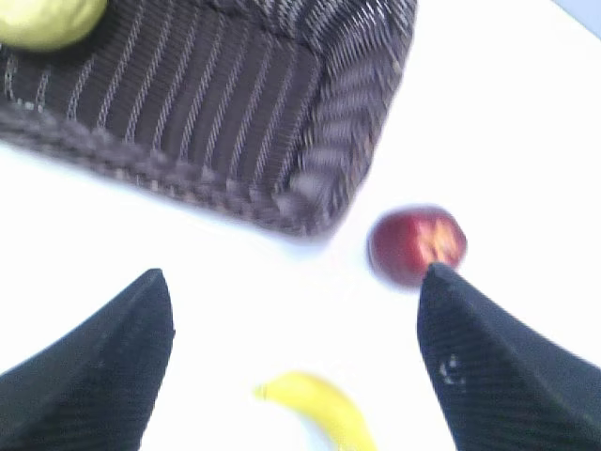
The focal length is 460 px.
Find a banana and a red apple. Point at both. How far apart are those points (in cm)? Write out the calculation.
Banana: pixel (315, 408), depth ≈ 36.2 cm
Red apple: pixel (417, 244), depth ≈ 32.5 cm
Gap across the image ≈ 14.8 cm
Depth gap = 36.2 − 32.5 = 3.7 cm
Straight-line distance = √(gap across the image² + depth gap²) = √(14.8² + 3.7²) = 15.3 cm
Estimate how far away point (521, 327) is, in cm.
8.8
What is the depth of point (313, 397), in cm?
36.5
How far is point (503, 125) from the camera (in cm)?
39.7
